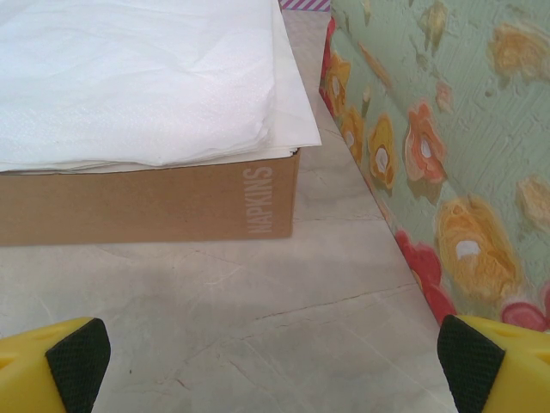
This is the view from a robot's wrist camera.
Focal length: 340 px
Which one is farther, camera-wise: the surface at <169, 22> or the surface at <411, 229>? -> The surface at <169, 22>.
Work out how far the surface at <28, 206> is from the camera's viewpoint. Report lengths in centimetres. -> 15.0cm.
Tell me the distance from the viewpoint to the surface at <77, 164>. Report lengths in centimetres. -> 13.2cm.
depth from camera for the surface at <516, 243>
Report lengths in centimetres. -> 10.4cm.
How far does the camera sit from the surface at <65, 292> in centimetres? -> 16.0cm.
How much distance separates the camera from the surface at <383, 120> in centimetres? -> 17.2cm.
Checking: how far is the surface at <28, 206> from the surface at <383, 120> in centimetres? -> 17.4cm.
